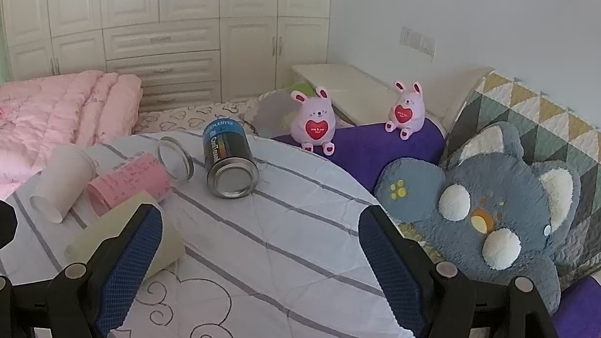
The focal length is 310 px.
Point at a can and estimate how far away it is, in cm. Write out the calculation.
Location: (233, 173)
Edges: (205, 160), (252, 155)
Size in pixels = √((252 − 205)² + (160 − 155)²) = 47 px
Actual size ≈ 5.9 cm
Distance = focal length × actual size / size in pixels = 310 × 5.9 / 47 = 38.9 cm
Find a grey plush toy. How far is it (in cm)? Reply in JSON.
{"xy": [496, 215], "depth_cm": 50.3}
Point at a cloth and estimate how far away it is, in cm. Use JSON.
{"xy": [2, 140], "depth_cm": 76.0}
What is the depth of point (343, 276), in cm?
26.9
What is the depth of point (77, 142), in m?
0.888
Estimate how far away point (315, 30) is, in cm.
207.3
